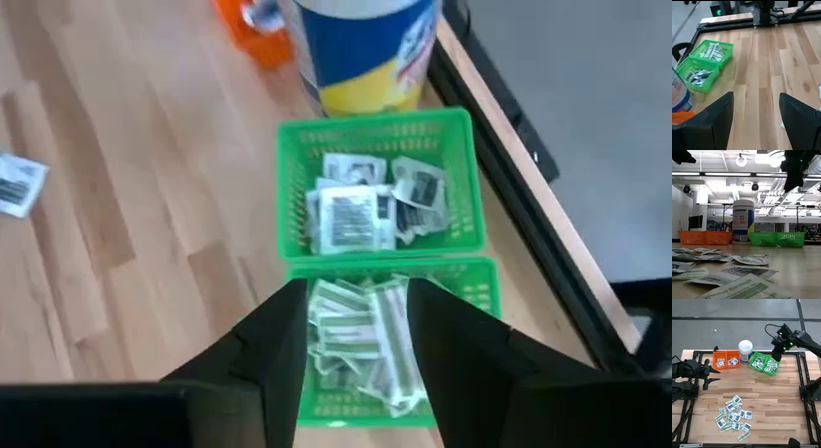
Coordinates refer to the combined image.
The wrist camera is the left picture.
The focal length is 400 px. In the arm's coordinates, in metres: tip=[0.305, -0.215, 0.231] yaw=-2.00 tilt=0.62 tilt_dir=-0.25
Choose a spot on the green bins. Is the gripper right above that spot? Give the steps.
Green bins: pixel (467, 138)
Spot straight below the gripper: (371, 311)
Error right in the picture: about 0.075 m
Error up in the picture: about 0.129 m
Picture right, in the arm's axes = (cos(yaw), sin(yaw)) = (cos(-2.00), sin(-2.00)) = (-0.416, -0.909)
Picture up, in the arm's axes = (-sin(yaw), cos(yaw)) = (0.909, -0.416)
Move = error right * picture right + error up * picture up = 0.075 * (-0.416, -0.909) + 0.129 * (0.909, -0.416) = (0.086, -0.122) m
New position = tip + move = (0.305, -0.215) + (0.086, -0.122) = (0.391, -0.337) m
Distance to move = sqrt(0.086^2 + (-0.122)^2) = 0.149 m
Lined up (within 0.02 m)? 0.149 >= 0.02, so no
